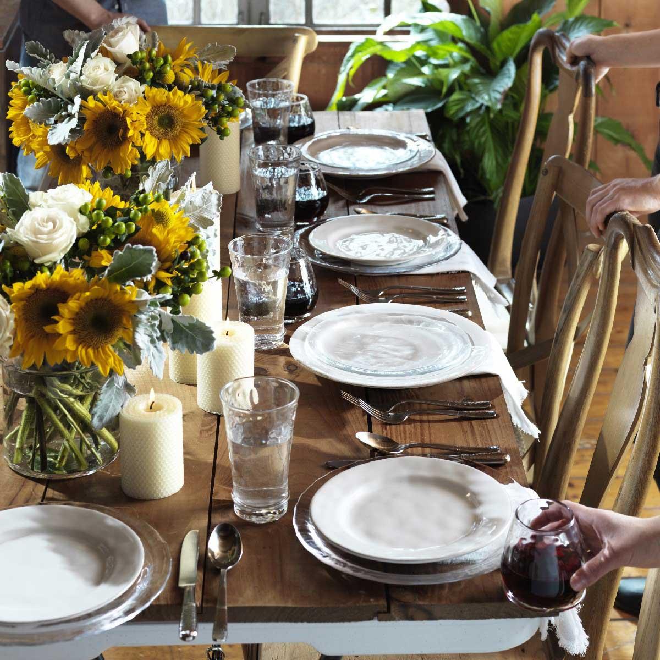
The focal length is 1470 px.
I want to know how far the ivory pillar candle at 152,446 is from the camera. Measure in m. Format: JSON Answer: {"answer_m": 1.68}
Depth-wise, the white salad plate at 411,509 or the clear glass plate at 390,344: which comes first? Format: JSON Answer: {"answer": "white salad plate"}
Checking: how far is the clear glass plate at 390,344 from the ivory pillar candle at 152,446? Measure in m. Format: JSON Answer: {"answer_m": 0.50}
